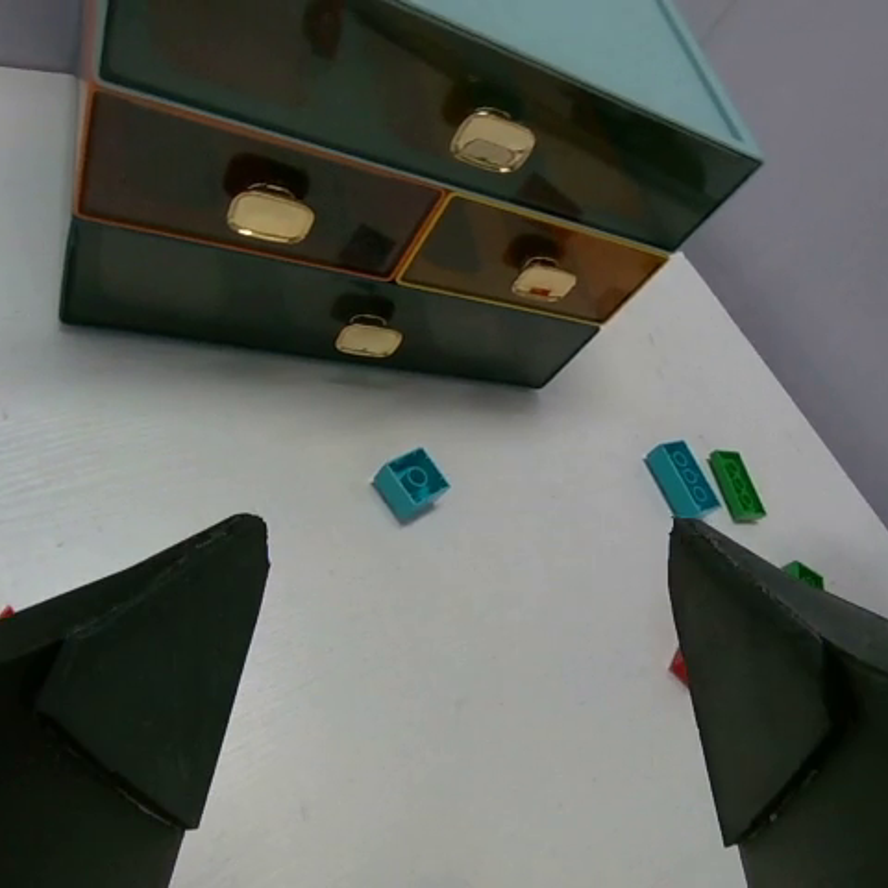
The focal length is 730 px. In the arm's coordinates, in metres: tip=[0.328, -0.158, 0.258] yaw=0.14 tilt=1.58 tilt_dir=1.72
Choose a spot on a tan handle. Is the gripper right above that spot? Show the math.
Tan handle: at (493, 143)
Where the gripper would land: (196, 799)
Offset right in the image ≈ 0.026 m
Offset up in the image ≈ 0.252 m
Image right, in the arm's axes = (cos(yaw), sin(yaw)) = (cos(0.14), sin(0.14)) = (0.990, 0.140)
Image up, in the arm's axes = (-sin(yaw), cos(yaw)) = (-0.140, 0.990)
Move = offset right × image right + offset up × image up = 0.026 × (0.990, 0.140) + 0.252 × (-0.140, 0.990) = (-0.010, 0.253) m
Goal = tip + move = (0.328, -0.158) + (-0.010, 0.253) = (0.318, 0.095) m
Distance to move = √((-0.010)² + 0.253²) = 0.253 m
Lined up (within 0.02 m)? 0.253 ≥ 0.02, so no
